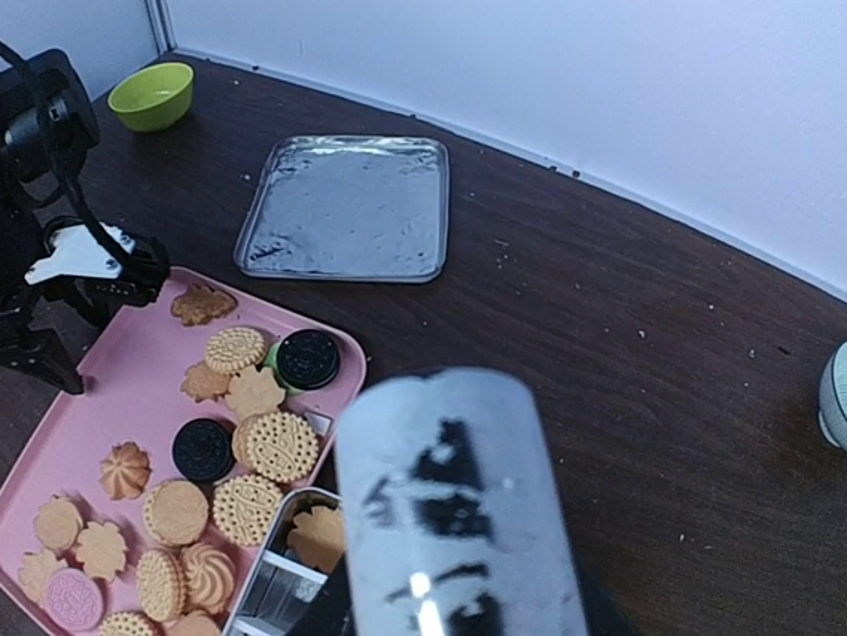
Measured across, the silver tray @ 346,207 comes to nineteen centimetres.
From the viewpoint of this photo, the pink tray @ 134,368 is thirty-four centimetres away.
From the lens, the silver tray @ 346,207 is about forty-seven centimetres away.
